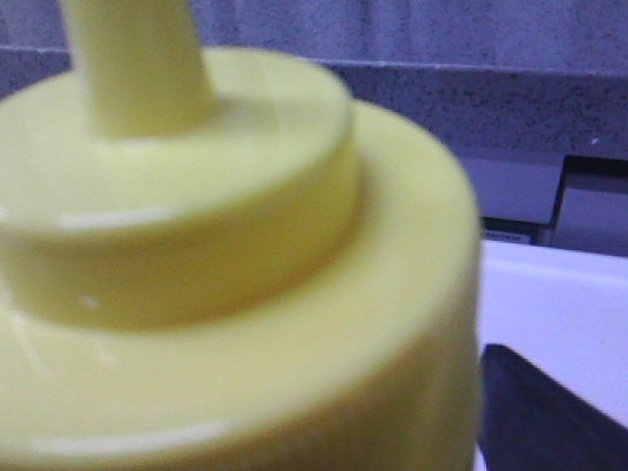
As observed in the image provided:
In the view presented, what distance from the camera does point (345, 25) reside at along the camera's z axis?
12.58 inches

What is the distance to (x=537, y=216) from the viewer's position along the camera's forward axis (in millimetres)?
310

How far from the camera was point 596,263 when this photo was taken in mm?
297

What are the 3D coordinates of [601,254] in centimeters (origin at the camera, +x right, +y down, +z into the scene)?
(14.8, 1.0, 31.0)

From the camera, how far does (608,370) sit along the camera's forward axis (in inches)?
9.61

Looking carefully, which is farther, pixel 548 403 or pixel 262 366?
pixel 548 403

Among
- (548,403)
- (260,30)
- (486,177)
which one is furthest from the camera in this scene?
(260,30)

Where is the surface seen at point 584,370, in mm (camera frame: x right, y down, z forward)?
(110, 55, 245)

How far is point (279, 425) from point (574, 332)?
24.8cm

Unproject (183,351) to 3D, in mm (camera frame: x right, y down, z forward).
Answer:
(-10, 9, 46)

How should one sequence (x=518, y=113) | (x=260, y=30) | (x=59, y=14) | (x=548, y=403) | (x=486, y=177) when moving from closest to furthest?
(x=548, y=403)
(x=518, y=113)
(x=486, y=177)
(x=260, y=30)
(x=59, y=14)

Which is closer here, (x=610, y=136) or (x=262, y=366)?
(x=262, y=366)

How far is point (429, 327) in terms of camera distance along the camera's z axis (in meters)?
0.05

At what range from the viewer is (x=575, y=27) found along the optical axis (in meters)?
0.29

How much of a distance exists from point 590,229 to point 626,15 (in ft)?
0.36

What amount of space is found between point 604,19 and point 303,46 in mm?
151

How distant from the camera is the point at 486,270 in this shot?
0.973 ft

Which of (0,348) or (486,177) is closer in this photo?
(0,348)

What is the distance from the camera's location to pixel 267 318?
0.05m

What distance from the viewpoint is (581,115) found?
0.26m

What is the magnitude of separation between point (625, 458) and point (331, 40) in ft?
0.86

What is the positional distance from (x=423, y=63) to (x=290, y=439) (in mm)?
249
